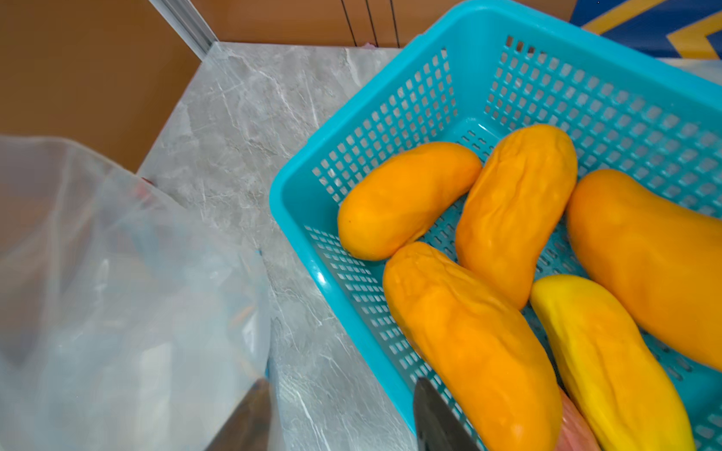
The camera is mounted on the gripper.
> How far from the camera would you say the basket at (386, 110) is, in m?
0.281 m
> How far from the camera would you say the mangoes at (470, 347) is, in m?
0.179 m
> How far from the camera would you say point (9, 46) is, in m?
0.356 m
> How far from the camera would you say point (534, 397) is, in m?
0.161 m
